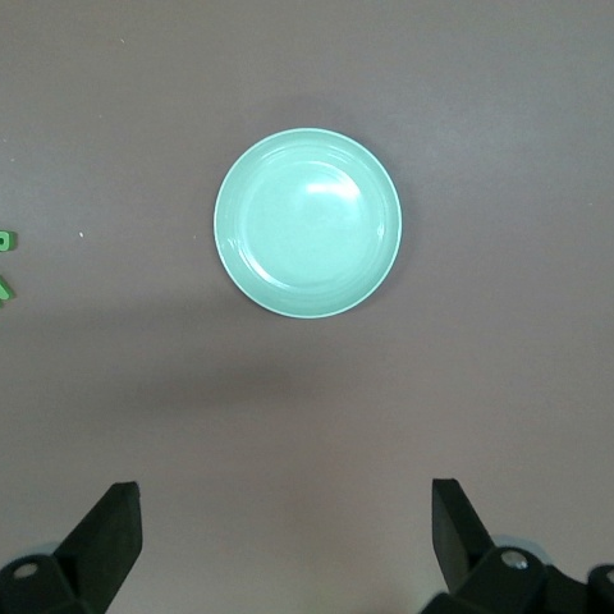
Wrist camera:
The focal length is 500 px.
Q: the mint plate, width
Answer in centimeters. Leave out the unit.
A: 19.8
